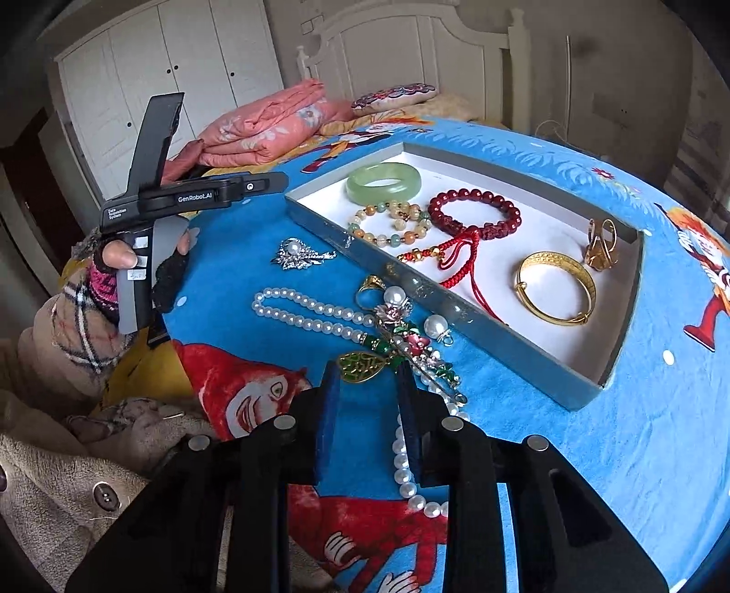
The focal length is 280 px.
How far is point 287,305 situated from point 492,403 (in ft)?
0.492

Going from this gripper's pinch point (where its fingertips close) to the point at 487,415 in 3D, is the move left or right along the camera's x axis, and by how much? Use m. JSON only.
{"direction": "right", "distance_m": 0.059}

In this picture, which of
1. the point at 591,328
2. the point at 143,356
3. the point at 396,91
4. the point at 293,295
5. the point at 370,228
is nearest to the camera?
the point at 591,328

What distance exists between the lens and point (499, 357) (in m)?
0.140

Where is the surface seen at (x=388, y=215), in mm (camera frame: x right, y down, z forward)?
(19, -79, 248)

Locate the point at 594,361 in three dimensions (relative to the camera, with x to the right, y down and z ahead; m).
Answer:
(0.132, 0.035, 0.121)

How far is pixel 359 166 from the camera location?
0.292 meters

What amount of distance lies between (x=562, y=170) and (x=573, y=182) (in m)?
0.035

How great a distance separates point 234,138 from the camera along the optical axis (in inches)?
38.22

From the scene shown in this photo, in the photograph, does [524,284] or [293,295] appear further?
[293,295]

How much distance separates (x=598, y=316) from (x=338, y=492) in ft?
0.618

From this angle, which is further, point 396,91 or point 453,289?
point 396,91

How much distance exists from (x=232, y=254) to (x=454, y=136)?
396 millimetres

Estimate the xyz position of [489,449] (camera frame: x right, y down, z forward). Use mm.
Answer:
(33, 40, 63)

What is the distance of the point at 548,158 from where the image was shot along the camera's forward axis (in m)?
0.317

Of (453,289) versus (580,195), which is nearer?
(453,289)

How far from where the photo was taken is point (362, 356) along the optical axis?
0.157 m

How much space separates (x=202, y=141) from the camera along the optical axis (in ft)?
3.472

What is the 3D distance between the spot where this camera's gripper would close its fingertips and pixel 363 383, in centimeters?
2.2

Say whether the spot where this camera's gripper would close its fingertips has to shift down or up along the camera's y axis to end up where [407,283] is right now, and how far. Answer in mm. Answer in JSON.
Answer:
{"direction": "up", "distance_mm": 48}

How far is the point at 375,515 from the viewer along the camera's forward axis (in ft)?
0.334

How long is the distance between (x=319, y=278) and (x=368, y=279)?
0.044 m

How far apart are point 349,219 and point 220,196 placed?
0.118 m

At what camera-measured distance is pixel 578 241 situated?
0.617 feet

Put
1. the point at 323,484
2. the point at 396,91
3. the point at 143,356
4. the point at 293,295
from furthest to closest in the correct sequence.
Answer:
the point at 396,91 > the point at 143,356 > the point at 293,295 > the point at 323,484

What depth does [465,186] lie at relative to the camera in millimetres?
266

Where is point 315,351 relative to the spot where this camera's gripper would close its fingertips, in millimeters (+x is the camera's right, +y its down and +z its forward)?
(-33, -6, 40)
